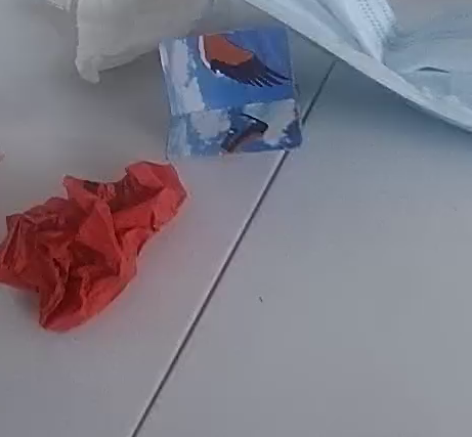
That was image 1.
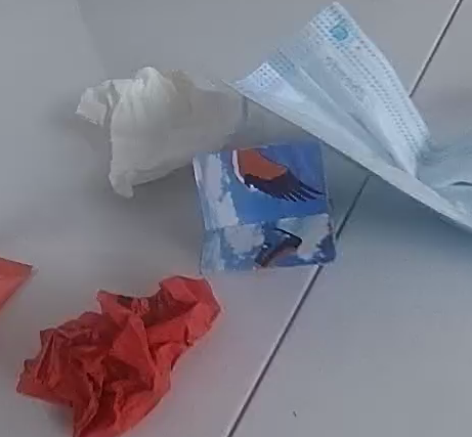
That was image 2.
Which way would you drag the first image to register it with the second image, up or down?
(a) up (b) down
b
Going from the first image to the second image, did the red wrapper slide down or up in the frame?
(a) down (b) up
a
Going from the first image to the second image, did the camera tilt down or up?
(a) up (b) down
a
